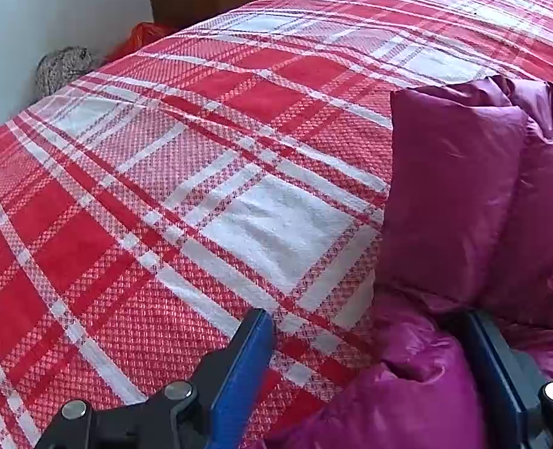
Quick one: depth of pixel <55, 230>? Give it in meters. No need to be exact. 0.15 m
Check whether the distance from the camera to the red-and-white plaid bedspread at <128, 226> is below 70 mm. no
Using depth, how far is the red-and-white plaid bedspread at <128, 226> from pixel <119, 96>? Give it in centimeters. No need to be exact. 12 cm
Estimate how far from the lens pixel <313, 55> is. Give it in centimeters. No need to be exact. 24 cm
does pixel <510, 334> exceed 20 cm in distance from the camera no
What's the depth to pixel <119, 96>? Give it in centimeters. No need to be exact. 23 cm
